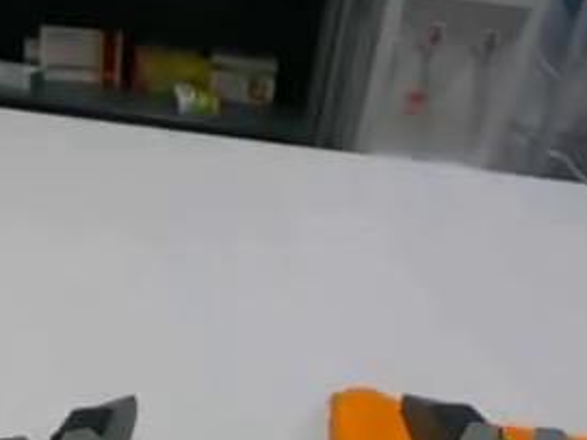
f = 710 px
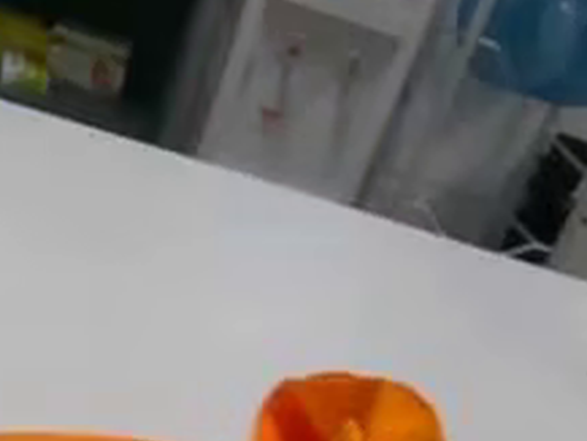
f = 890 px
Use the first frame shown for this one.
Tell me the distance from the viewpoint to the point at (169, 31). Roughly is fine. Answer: 64 in
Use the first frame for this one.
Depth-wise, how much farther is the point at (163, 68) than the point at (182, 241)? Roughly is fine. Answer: 48 in
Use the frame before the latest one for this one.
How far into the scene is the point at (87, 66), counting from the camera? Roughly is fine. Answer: 60 in
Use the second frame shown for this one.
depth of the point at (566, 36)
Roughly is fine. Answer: 57 in
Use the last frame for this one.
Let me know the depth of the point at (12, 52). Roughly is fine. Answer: 64 in
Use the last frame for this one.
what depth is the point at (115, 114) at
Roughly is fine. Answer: 64 in
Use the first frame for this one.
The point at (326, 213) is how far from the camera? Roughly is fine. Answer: 16 in
